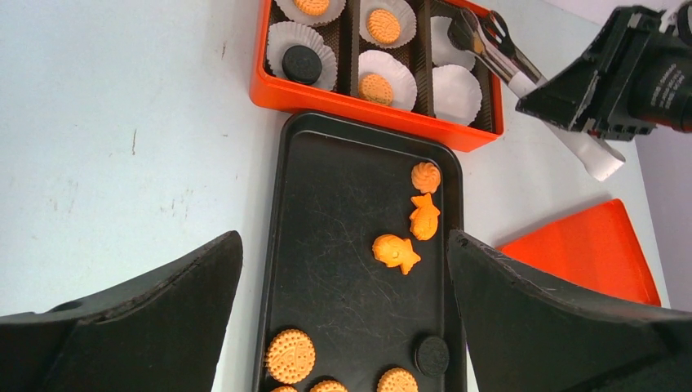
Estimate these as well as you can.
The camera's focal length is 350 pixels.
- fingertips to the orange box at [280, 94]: 25.3 centimeters
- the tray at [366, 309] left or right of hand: Right
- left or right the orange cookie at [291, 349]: Left
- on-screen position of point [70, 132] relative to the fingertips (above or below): Above
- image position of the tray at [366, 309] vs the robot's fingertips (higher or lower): Lower
